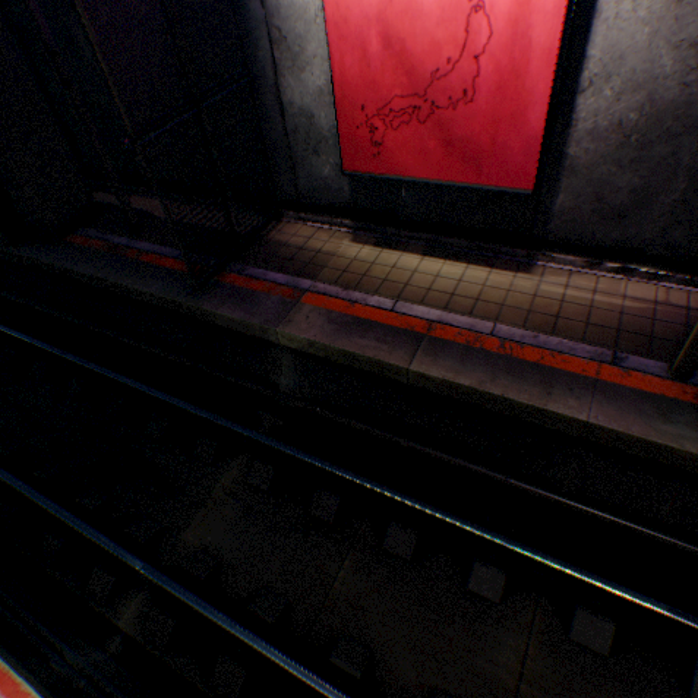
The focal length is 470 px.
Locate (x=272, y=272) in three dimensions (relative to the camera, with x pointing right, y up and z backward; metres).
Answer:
(-1.28, 1.25, -7.57)

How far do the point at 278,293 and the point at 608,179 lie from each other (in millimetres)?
4662

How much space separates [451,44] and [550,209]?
8.63 feet

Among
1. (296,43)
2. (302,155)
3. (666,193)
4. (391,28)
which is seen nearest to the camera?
(391,28)

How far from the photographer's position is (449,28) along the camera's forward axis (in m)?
5.00

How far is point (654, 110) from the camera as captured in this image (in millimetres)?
5327

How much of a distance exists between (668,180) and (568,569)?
15.1 ft

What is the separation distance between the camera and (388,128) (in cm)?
607

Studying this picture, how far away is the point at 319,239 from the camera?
812 centimetres

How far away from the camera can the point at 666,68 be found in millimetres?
5041

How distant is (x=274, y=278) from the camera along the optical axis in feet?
24.5

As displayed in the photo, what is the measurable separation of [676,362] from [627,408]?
2.56 ft

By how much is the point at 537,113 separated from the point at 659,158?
1.63m

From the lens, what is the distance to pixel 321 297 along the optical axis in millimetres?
7026

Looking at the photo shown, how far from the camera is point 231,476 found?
646 centimetres

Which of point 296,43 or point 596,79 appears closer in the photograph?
point 596,79

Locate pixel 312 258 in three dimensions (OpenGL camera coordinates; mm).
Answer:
(-641, 1518, -7745)

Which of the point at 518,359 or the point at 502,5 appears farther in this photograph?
the point at 518,359

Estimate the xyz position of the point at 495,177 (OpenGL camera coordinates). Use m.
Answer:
(1.80, 2.15, -5.93)

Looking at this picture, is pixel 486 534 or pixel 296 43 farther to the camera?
pixel 296 43

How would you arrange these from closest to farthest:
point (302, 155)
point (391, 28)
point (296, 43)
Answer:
point (391, 28) < point (296, 43) < point (302, 155)

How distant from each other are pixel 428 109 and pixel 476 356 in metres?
3.08

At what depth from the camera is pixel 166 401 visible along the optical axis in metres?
7.21
